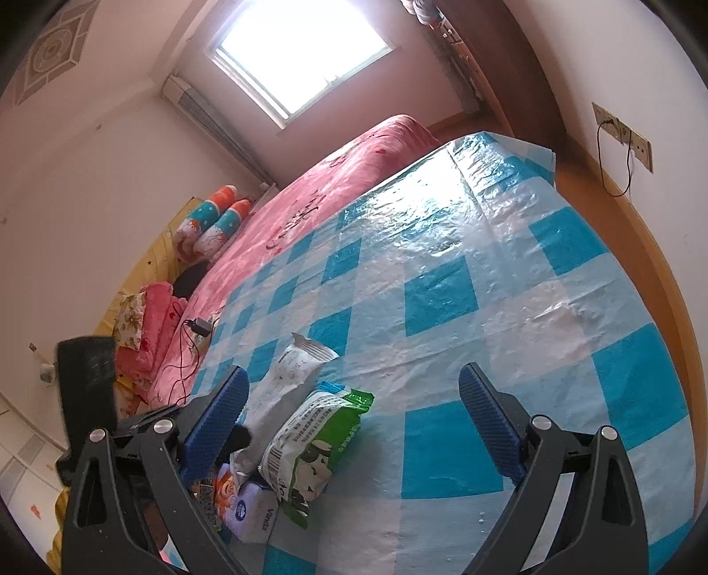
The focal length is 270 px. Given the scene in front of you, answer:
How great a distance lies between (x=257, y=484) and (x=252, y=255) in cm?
105.0

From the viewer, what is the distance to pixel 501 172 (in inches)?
9.07

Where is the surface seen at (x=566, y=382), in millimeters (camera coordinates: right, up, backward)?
(105, -45, -101)

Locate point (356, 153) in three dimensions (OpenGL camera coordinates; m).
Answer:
(-0.001, 0.630, -1.118)

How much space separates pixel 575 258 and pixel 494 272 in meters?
0.061

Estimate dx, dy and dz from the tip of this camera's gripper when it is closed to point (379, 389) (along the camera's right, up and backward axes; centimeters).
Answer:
(1.4, -3.0, -5.1)

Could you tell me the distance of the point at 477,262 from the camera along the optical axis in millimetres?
189

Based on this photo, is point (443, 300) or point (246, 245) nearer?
point (443, 300)

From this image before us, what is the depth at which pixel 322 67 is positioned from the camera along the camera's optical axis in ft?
6.150

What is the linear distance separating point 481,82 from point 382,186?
1.440 m

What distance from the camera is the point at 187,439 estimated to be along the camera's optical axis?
6.2cm

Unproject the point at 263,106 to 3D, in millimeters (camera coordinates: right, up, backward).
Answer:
(-971, 1931, -2226)

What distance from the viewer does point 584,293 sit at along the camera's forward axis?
117 millimetres

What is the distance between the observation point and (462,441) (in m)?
0.121

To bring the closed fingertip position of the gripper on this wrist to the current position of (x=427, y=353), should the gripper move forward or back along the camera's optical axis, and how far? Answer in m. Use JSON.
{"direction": "forward", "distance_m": 0.044}

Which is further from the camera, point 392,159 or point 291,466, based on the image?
point 392,159

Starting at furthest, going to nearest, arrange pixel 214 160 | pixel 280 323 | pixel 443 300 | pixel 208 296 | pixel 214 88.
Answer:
1. pixel 214 160
2. pixel 214 88
3. pixel 208 296
4. pixel 280 323
5. pixel 443 300

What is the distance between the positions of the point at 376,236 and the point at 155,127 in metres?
3.350

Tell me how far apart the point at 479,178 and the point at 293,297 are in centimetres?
27.3

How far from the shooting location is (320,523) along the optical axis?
0.432 ft

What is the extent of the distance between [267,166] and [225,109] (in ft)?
2.936

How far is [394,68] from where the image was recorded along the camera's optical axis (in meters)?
1.699

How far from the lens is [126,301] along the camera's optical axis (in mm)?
1370

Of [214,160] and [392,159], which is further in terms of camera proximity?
[214,160]

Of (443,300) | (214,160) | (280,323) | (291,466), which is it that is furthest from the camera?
(214,160)

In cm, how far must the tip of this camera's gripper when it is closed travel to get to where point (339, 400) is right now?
5.0

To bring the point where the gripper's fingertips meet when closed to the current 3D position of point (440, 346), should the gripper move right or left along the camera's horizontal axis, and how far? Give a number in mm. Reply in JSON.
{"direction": "right", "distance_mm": 53}
